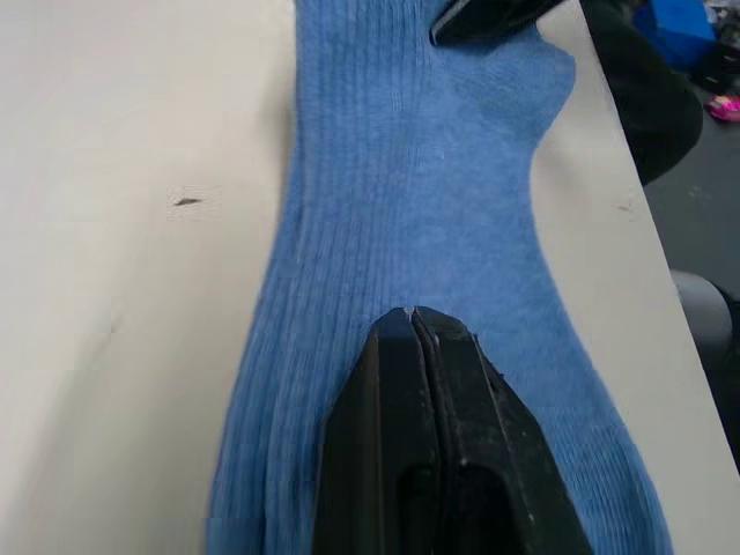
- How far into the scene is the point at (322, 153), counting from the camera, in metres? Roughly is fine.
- Around 0.11 m.
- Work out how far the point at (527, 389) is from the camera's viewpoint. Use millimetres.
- Around 105 mm.
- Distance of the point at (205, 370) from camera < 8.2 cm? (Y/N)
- N.
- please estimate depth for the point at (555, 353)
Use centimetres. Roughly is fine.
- Around 11 cm.
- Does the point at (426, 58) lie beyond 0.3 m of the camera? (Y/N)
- N.
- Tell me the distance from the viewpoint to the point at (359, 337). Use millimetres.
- Around 90 mm.
